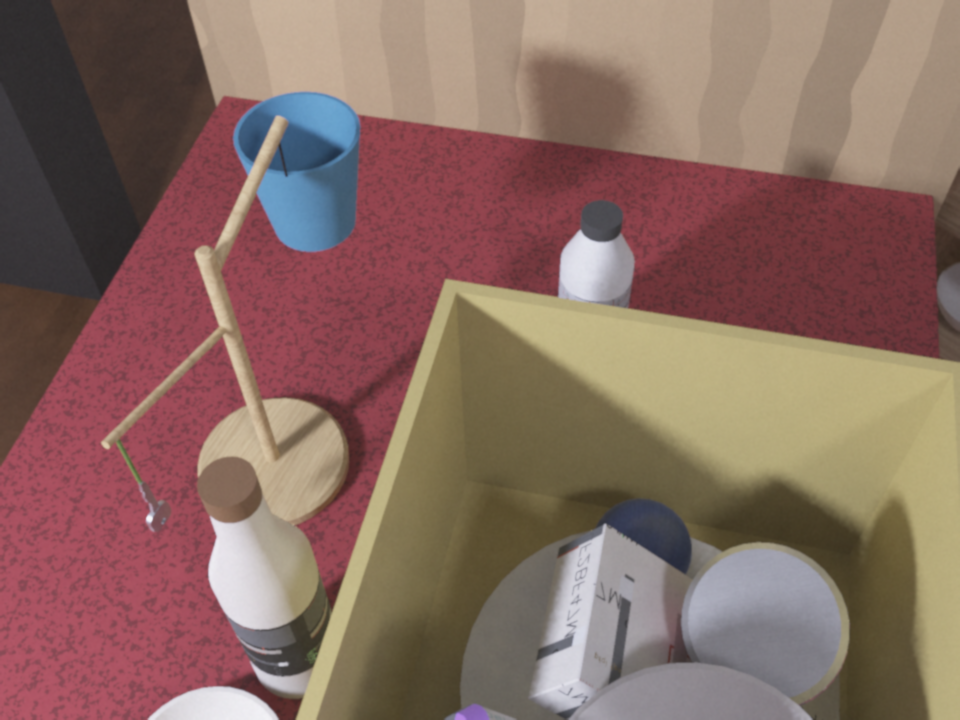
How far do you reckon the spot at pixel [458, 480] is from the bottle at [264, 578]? 20.8 cm.
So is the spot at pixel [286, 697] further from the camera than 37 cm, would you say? Yes.
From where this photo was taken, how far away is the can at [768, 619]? 54.1 cm.
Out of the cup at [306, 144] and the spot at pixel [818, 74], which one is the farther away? The spot at pixel [818, 74].
